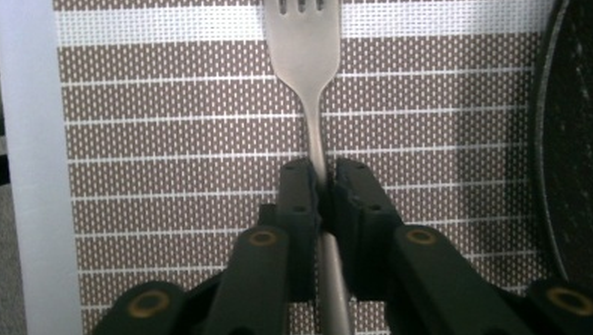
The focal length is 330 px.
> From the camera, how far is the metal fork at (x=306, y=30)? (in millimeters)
About 103 mm
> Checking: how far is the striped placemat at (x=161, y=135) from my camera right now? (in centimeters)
About 11 cm
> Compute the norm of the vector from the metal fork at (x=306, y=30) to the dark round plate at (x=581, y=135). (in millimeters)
About 88 mm
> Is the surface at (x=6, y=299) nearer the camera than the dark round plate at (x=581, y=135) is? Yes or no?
No
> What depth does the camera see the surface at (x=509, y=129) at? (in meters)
About 0.11 m
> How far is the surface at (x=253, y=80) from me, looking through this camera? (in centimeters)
About 11 cm
